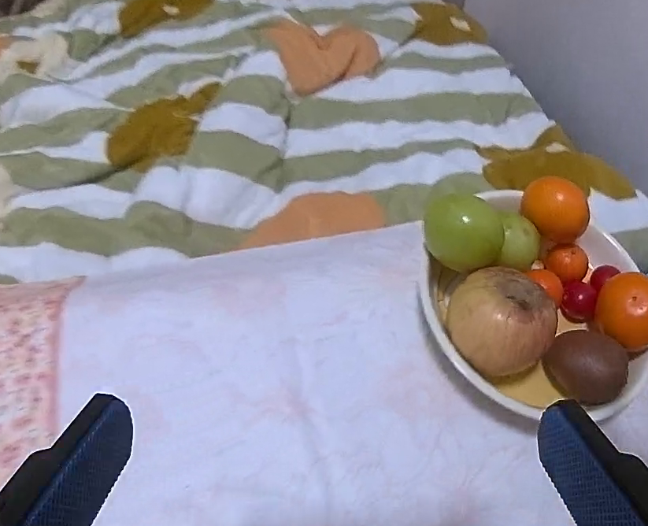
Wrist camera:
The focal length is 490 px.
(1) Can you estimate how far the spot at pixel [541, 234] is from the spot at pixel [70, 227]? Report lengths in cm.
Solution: Just about 57 cm.
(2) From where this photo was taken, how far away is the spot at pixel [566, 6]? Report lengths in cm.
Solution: Close to 86 cm.
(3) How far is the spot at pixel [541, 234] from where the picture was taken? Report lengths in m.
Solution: I'd estimate 0.35 m.
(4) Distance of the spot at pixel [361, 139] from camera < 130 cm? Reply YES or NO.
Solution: YES.
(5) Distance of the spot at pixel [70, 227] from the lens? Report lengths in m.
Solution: The depth is 0.59 m.
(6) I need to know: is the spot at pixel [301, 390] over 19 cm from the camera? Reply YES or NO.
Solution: YES.
